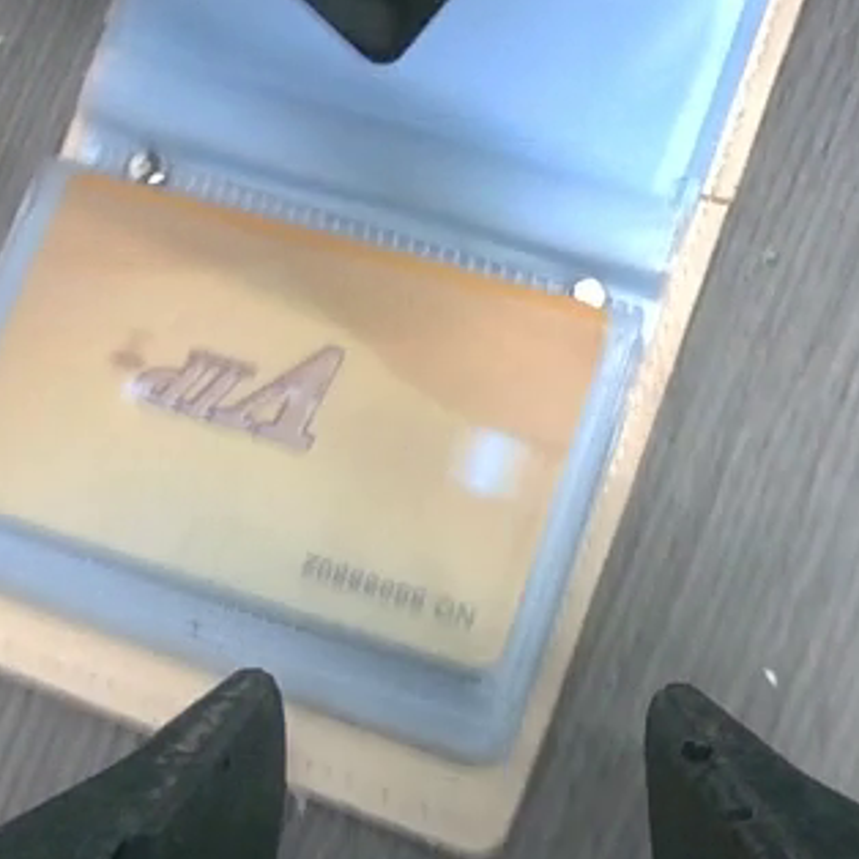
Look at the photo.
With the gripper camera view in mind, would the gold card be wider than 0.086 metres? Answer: No.
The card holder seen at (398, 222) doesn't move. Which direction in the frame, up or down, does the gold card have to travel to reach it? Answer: up
